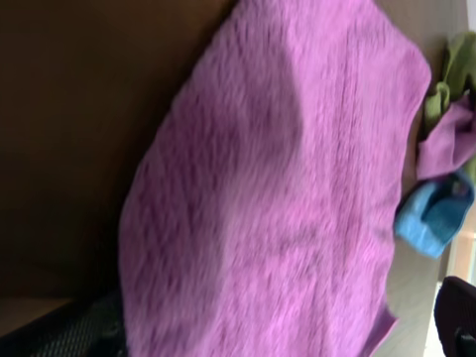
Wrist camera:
Question: In order to align with the blue cloth seen at 432,213, should the arm translate left or right?
Answer: Right

Question: tcp to the blue cloth seen at 432,213 along the approach axis, how far
I need it in cm.
Answer: 30.1 cm

Question: How big is the sideways gap from the hand to the purple cloth seen at 458,137, and which way, in cm?
Answer: 23.2 cm right

Question: Depth to the purple cloth seen at 458,137, please. I need it in cm.
Answer: 43.2 cm

